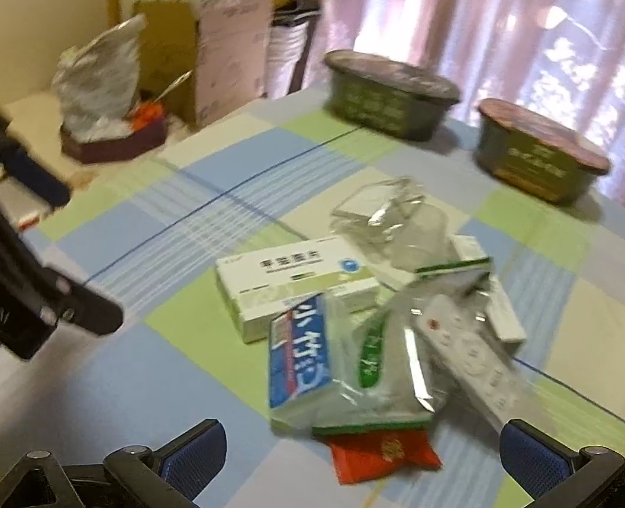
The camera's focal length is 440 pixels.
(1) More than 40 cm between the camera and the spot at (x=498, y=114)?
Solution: yes
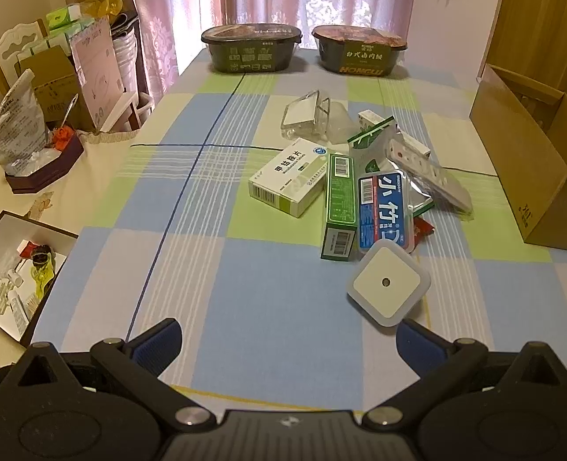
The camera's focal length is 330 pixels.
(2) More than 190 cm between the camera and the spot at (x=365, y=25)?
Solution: no
